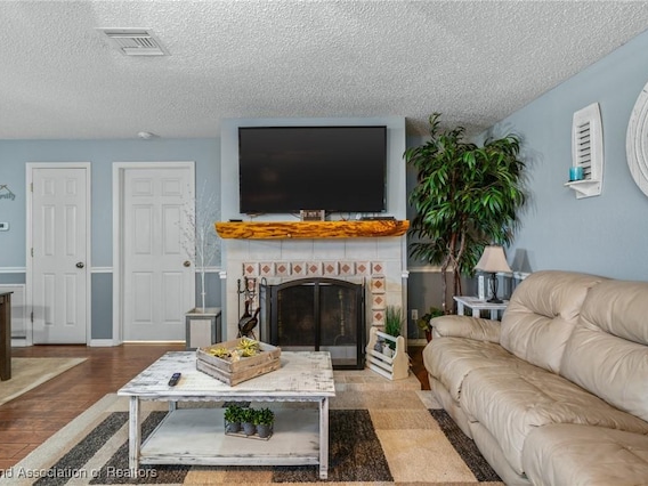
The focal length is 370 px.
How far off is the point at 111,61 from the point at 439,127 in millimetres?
3010

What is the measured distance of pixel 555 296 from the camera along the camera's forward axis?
223 centimetres

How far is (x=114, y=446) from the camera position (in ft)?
6.75

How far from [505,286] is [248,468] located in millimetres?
2793

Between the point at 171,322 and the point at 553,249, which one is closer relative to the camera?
the point at 553,249

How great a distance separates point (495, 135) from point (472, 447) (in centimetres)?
298

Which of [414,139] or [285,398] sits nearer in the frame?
[285,398]

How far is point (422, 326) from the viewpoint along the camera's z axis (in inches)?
142

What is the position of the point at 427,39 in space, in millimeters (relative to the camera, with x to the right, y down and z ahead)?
(602, -1190, 2170)

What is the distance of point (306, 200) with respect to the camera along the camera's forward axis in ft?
11.5

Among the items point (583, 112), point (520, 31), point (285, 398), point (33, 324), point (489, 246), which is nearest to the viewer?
point (285, 398)

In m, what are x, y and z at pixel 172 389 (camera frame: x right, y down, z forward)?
(-0.74, 0.72, 1.79)

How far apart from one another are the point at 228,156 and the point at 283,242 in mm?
991

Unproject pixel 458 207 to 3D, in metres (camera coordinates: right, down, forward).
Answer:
(1.19, -0.32, 3.32)

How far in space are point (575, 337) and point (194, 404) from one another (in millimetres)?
2427

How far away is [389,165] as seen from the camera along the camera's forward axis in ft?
11.9

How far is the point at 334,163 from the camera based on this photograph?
138 inches

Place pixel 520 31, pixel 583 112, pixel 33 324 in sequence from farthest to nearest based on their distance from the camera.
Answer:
pixel 33 324 > pixel 583 112 > pixel 520 31

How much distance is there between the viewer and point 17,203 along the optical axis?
424cm

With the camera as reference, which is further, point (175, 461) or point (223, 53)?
point (223, 53)

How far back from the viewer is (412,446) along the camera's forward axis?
207cm

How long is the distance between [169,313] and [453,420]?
3302 millimetres

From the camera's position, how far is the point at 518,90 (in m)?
2.94
